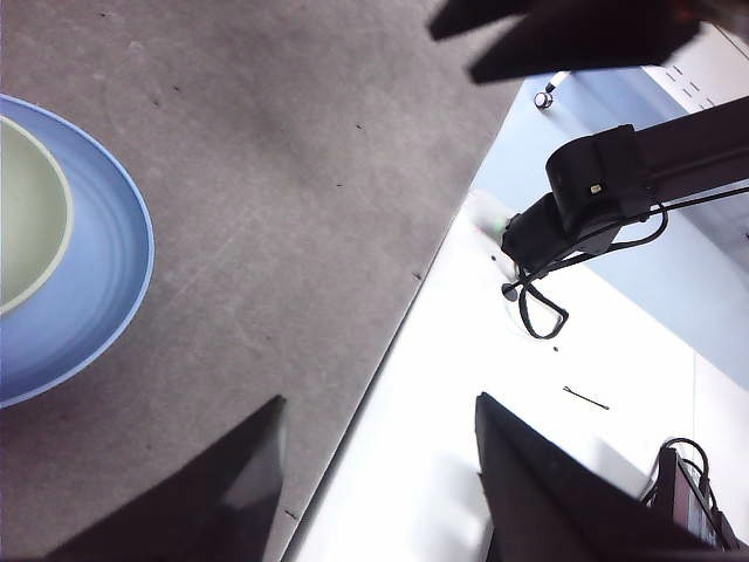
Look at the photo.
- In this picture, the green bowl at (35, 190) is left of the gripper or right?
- left
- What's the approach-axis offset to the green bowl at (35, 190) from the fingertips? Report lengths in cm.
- 19.0 centimeters
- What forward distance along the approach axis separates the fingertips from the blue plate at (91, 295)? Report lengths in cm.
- 19.1 centimeters
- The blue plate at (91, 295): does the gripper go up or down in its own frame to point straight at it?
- down
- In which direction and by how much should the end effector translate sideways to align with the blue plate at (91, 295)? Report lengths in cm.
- 17.5 centimeters left
